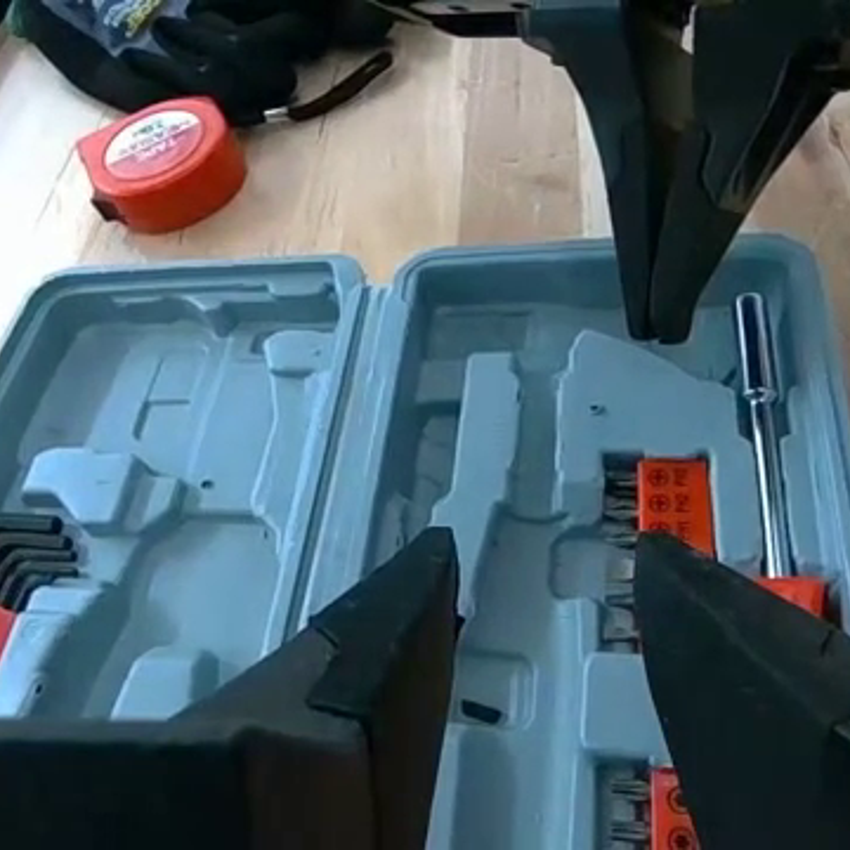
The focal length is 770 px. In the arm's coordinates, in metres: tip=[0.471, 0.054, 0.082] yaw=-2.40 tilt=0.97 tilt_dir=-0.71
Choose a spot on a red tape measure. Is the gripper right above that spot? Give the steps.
Red tape measure: at (157, 161)
Spot straight below the gripper: (584, 702)
Offset right in the picture ≈ -0.145 m
Offset up in the picture ≈ 0.209 m
Picture right, in the arm's axes = (cos(yaw), sin(yaw)) = (cos(-2.40), sin(-2.40)) = (-0.737, -0.675)
Picture up, in the arm's axes = (-sin(yaw), cos(yaw)) = (0.675, -0.737)
Move = offset right · picture right + offset up · picture up = -0.145 · (-0.737, -0.675) + 0.209 · (0.675, -0.737) = (0.248, -0.056) m
New position = tip + move = (0.471, 0.054) + (0.248, -0.056) = (0.719, -0.002) m
Length of the move = √(0.248² + (-0.056)²) = 0.254 m
Lined up (within 0.02 m)? 0.254 ≥ 0.02, so no
